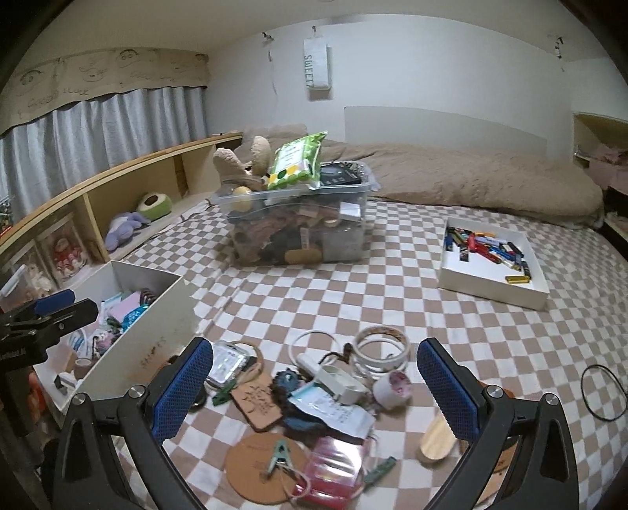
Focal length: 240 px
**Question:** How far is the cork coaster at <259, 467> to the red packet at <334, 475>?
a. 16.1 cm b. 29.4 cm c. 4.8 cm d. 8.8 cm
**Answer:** d

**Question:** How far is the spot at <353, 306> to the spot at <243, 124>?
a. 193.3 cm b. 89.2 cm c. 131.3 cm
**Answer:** c

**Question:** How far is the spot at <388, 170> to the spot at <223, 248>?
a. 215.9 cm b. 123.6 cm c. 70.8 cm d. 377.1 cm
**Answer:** c

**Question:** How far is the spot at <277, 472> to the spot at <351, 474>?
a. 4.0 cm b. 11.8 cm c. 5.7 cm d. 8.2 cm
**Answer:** d

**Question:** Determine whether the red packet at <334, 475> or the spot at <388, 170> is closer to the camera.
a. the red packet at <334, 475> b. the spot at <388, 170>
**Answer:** a

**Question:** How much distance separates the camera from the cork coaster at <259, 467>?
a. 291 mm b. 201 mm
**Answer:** b

